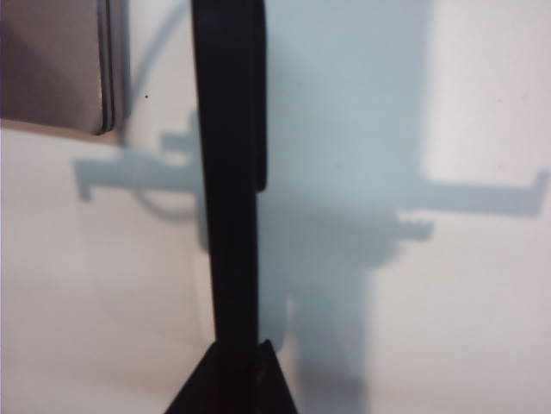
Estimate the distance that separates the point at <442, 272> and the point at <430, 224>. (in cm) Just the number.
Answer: 2.3
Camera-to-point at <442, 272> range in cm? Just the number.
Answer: 16.6
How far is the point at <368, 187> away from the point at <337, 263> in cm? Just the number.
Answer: 3.7
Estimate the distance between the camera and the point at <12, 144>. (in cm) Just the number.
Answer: 16.8
